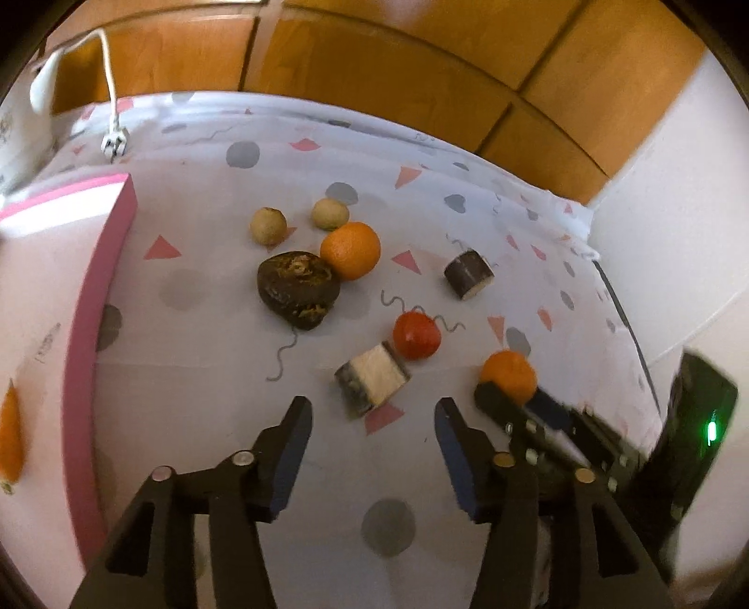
**Question:** Would sliding the dark lumpy fruit located at <297, 284> leftward in the image start closing the horizontal gap to the red tomato located at <417, 337>?
1. yes
2. no
**Answer:** 2

**Question:** If a robot asked for the item further left, in the camera's view, chose wrongly, which did it take, the red tomato located at <417, 337> or the dark lumpy fruit located at <297, 284>?
1. the dark lumpy fruit
2. the red tomato
**Answer:** 2

